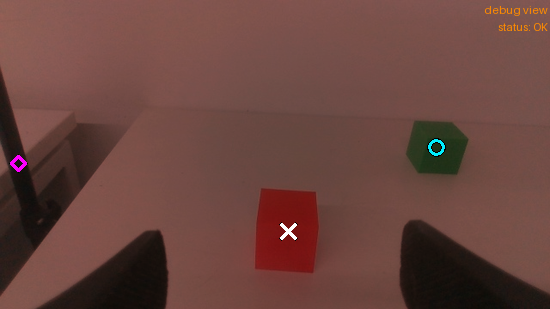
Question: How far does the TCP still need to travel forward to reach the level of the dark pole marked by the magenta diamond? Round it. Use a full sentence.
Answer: The axial distance from the jaws to the dark pole marked by the magenta diamond is 0.30 m.

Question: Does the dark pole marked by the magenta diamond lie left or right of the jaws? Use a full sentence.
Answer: The dark pole marked by the magenta diamond is positioned to the gripper's left.

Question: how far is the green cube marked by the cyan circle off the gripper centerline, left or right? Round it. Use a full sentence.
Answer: The TCP must translate sideways to align with the green cube marked by the cyan circle, by 0.20 m right.

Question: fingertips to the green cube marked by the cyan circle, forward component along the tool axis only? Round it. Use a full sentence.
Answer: In the pointing direction, the distance still to close between the jaws and the green cube marked by the cyan circle is 0.35 m.

